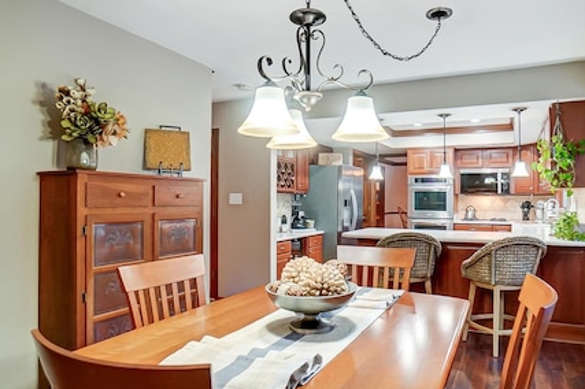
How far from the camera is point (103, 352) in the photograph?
1.37 meters

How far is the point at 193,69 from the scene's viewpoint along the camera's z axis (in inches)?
143

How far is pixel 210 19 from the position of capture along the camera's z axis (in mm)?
2793

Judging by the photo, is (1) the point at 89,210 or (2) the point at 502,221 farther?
(2) the point at 502,221

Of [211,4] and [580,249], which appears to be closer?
[211,4]

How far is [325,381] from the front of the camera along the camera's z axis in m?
1.11

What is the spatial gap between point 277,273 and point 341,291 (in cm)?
318

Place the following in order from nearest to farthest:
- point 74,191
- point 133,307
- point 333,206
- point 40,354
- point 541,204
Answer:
point 40,354, point 133,307, point 74,191, point 541,204, point 333,206

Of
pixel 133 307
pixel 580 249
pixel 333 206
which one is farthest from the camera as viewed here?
pixel 333 206

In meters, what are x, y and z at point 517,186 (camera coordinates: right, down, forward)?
(3.39, -0.11, 6.00)

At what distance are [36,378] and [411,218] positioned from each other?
523cm

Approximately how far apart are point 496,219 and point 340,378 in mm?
6004

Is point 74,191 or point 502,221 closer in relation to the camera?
point 74,191

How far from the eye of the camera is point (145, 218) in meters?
2.76

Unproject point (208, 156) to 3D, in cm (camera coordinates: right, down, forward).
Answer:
(-71, -33, 376)

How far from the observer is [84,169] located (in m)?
2.55

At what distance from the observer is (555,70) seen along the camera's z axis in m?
3.28

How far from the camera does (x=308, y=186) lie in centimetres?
597

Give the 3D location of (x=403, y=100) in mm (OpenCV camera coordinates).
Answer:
(1068, -893, 3906)

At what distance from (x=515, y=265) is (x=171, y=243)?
249 cm

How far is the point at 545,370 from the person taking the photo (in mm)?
2797

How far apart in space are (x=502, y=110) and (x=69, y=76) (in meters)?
3.46

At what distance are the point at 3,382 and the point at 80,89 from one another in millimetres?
1642
